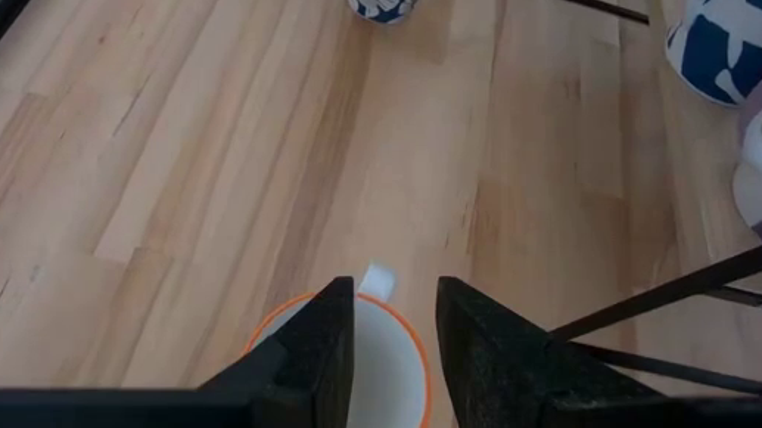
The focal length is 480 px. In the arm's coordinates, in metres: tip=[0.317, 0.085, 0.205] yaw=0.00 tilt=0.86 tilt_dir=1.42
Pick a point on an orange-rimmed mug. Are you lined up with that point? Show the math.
Orange-rimmed mug: at (391, 394)
Where the gripper would land, going straight down: (318, 415)
Error right in the image ~ 0.024 m
Error up in the image ~ -0.002 m
Image right, in the arm's axes = (cos(yaw), sin(yaw)) = (cos(0.00), sin(0.00)) = (1.000, 0.000)
Image up, in the arm's axes = (-sin(yaw), cos(yaw)) = (0.000, 1.000)
Move = error right * image right + error up * image up = 0.024 * (1.000, 0.000) + (-0.002) * (0.000, 1.000) = (0.024, -0.002) m
Target = tip + move = (0.317, 0.085) + (0.024, -0.002) = (0.341, 0.083) m
Length of the move = sqrt(0.024**2 + (-0.002)**2) = 0.024 m
Lined up (within 0.02 m)? 0.024 >= 0.02, so no
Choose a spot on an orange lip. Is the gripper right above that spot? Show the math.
Orange lip: at (426, 413)
Where the gripper would land, going straight down: (318, 415)
Error right in the image ~ 0.039 m
Error up in the image ~ -0.010 m
Image right, in the arm's axes = (cos(yaw), sin(yaw)) = (cos(0.00), sin(0.00)) = (1.000, 0.000)
Image up, in the arm's axes = (-sin(yaw), cos(yaw)) = (0.000, 1.000)
Move = error right * image right + error up * image up = 0.039 * (1.000, 0.000) + (-0.010) * (0.000, 1.000) = (0.039, -0.010) m
Target = tip + move = (0.317, 0.085) + (0.039, -0.010) = (0.356, 0.075) m
Length of the move = sqrt(0.039**2 + (-0.010)**2) = 0.040 m
Lined up (within 0.02 m)? 0.040 >= 0.02, so no
